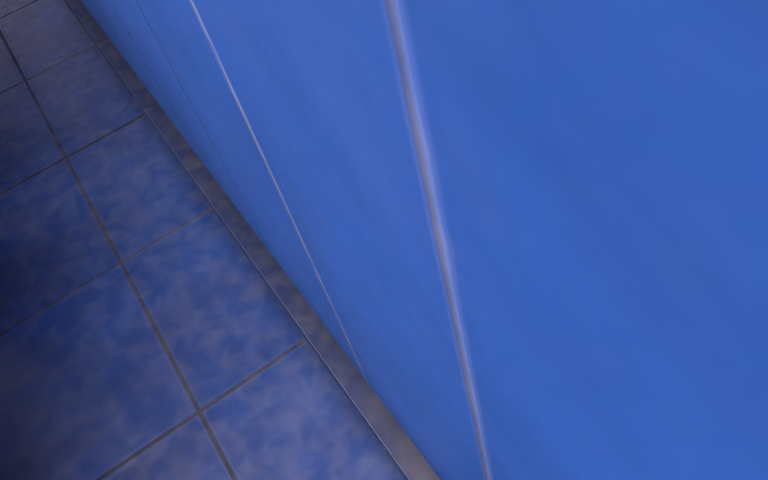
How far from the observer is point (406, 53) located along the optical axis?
265mm

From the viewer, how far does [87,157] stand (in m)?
1.761

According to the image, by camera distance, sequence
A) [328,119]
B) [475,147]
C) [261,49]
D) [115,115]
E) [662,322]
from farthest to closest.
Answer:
[115,115] > [261,49] > [328,119] > [475,147] > [662,322]

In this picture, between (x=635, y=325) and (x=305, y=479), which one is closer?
(x=635, y=325)

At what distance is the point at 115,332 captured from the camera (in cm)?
139.2

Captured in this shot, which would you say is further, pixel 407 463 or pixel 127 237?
pixel 127 237

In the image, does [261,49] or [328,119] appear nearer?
[328,119]

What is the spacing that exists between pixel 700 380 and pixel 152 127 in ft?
5.770

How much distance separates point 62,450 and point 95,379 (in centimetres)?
14.3

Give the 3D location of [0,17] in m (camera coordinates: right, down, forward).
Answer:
(-1.309, -0.760, 2.321)

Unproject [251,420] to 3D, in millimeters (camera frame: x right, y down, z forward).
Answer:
(-236, 322, 1212)

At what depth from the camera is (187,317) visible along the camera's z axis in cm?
138.1

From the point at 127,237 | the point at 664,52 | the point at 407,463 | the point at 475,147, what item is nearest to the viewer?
the point at 664,52

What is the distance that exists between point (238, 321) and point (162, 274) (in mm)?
237

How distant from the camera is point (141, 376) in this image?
131.4 cm

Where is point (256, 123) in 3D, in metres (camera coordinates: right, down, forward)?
(-0.121, -0.111, 0.648)

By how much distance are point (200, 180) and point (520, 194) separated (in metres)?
1.373

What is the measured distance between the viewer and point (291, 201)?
73.6 centimetres

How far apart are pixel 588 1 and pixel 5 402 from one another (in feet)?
4.813

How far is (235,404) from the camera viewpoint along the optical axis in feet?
4.061

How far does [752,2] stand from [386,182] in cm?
27.2

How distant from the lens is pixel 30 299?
1.493 metres

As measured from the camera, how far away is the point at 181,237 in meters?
1.522
